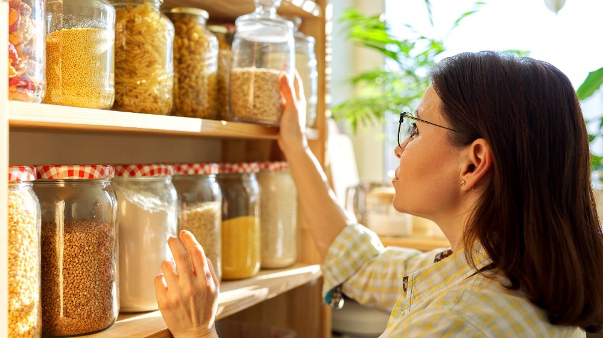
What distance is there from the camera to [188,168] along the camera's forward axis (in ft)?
3.28

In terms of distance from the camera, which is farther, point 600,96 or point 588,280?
point 600,96

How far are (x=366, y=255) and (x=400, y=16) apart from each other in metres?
1.16

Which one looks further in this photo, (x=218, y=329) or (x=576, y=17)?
(x=576, y=17)

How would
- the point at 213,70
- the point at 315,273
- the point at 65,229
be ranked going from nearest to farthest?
the point at 65,229 < the point at 213,70 < the point at 315,273

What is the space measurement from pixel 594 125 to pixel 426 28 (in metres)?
0.79

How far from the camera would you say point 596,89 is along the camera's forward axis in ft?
4.08

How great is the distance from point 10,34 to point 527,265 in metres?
0.70

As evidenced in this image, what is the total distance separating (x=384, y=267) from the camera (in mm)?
1176

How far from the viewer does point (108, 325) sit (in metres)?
0.82

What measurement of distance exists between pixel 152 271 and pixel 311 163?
432 mm

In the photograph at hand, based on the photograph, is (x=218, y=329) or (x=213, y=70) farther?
(x=218, y=329)

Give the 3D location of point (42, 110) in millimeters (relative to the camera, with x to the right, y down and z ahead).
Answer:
(-312, -71, 682)

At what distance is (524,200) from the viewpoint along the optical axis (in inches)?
30.5

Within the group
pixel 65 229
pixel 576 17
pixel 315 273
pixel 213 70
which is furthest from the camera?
pixel 576 17

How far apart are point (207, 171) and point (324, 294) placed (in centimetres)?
40

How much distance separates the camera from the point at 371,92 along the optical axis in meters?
2.01

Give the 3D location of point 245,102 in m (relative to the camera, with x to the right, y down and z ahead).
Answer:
(-0.11, -0.12, 1.06)

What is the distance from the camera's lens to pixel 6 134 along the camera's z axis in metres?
0.63

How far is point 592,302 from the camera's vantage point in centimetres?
76

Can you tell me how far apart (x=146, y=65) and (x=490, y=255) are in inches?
22.8

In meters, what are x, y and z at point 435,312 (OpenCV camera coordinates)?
(0.17, 0.18, 0.72)

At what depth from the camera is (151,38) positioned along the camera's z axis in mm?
877
